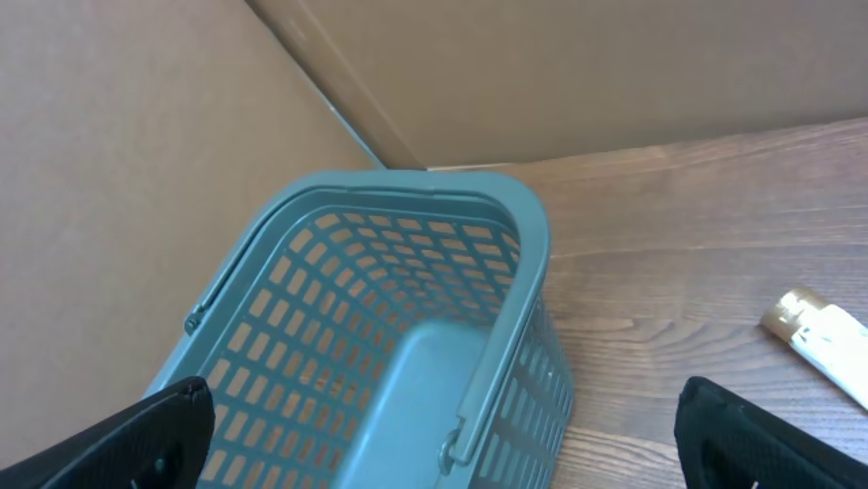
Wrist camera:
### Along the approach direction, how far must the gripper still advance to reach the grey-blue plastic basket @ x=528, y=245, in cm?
approximately 15.9 centimetres

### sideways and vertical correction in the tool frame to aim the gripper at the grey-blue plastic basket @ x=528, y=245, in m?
right: 0.054 metres, down: 0.040 metres

